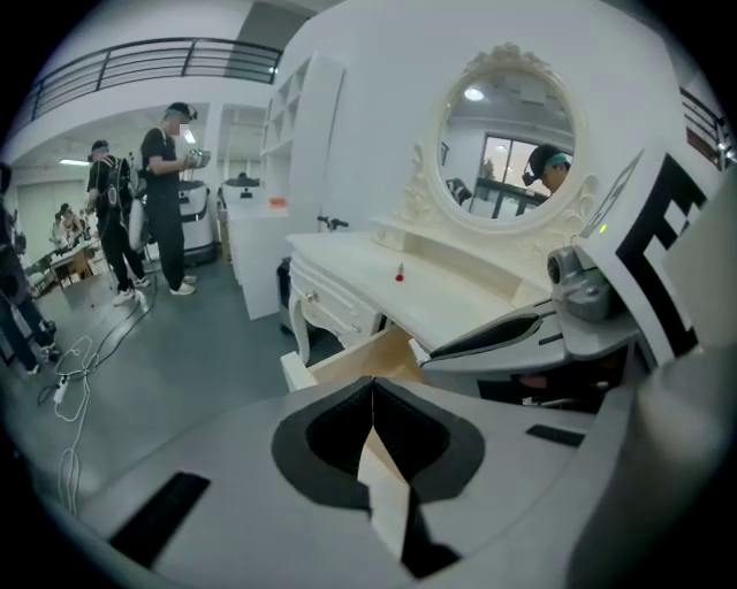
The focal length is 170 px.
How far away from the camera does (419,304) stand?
0.315m

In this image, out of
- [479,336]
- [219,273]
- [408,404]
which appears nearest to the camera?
[408,404]

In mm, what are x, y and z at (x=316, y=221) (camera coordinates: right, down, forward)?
(-407, -511, 1183)

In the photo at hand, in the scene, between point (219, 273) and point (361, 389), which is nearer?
point (361, 389)

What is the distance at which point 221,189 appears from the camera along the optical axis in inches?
66.86

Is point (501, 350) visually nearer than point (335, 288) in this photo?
Yes

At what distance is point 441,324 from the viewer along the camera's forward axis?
0.882 feet

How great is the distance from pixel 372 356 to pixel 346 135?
121.1 centimetres

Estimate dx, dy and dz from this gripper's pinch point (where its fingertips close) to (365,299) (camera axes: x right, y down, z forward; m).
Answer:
(-0.021, -0.037, 0.233)

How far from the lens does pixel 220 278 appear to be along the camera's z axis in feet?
5.144

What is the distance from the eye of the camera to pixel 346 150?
87.3 cm

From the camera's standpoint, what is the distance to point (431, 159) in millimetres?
539

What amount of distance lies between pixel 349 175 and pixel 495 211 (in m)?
0.800

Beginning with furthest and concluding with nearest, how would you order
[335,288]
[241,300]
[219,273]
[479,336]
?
[219,273] > [241,300] > [335,288] > [479,336]

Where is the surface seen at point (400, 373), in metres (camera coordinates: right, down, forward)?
(0.057, 0.166, 0.331)

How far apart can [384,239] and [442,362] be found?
1.902 feet

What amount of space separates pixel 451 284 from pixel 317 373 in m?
0.374

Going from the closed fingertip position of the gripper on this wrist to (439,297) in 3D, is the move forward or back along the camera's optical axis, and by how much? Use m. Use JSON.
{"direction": "forward", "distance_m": 0.243}

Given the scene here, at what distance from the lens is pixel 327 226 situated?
1016 mm

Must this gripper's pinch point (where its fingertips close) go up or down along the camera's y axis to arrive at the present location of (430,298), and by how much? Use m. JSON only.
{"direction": "up", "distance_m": 0.039}

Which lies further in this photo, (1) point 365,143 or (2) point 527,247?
(1) point 365,143

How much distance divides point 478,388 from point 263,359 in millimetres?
1179

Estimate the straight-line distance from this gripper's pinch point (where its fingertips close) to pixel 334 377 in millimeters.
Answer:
188

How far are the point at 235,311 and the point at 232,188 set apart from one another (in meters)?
1.663

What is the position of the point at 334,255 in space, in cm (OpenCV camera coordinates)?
(-10.4, -9.9, 46.9)

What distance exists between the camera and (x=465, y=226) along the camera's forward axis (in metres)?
0.516

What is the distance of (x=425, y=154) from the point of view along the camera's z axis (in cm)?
54.1
